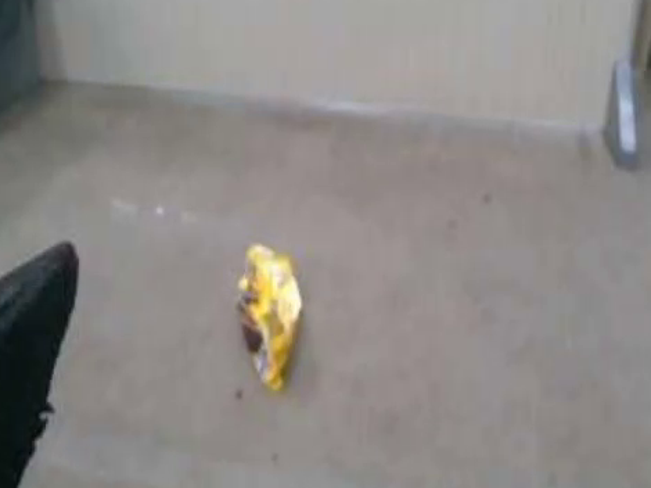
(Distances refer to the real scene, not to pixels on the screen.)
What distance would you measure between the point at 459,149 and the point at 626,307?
456mm

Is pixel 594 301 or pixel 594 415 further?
pixel 594 301

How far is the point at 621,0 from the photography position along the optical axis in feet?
4.076

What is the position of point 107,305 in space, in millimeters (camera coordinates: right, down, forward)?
(-282, 60, 871)

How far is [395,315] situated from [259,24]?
0.735m

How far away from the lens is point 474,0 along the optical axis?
1302 millimetres

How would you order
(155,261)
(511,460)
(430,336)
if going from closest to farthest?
(511,460)
(430,336)
(155,261)

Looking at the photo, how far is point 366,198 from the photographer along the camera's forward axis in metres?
1.104

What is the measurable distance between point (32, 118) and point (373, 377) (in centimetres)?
94.7

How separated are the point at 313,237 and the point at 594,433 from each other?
456mm

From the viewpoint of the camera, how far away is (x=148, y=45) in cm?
150.1

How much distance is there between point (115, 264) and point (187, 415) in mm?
300

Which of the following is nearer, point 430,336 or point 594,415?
point 594,415

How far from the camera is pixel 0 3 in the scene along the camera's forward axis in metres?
1.340

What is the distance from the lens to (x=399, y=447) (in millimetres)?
680

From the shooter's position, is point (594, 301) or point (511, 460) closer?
point (511, 460)

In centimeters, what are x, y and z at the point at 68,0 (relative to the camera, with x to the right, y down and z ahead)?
(-57.2, -40.5, 150.2)

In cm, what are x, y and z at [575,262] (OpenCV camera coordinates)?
(35.1, 2.0, 96.0)

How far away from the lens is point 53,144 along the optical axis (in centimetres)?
127.9

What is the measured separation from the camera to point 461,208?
1.078m

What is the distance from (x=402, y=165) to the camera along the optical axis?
120.9 centimetres

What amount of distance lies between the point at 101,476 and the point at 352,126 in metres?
0.827

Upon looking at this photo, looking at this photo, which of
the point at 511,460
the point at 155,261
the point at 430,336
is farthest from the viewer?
the point at 155,261
